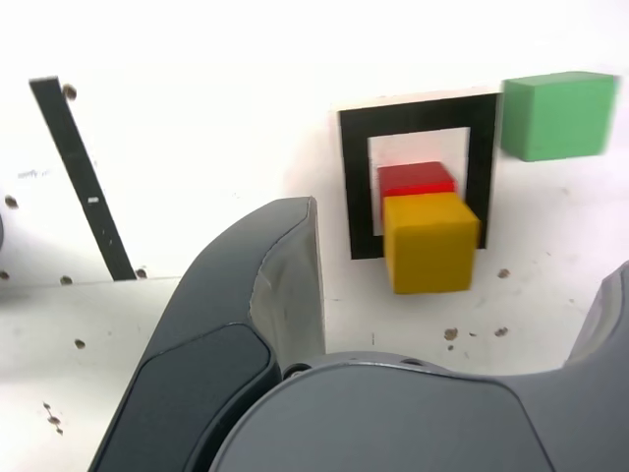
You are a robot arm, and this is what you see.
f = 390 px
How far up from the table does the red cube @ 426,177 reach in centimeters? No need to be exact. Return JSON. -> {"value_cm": 4}
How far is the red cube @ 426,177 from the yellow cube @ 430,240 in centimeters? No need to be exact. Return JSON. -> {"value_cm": 5}
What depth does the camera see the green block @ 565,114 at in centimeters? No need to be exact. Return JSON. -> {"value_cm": 19}
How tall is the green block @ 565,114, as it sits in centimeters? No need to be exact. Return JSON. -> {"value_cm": 4}
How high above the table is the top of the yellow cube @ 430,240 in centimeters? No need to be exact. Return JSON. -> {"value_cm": 8}
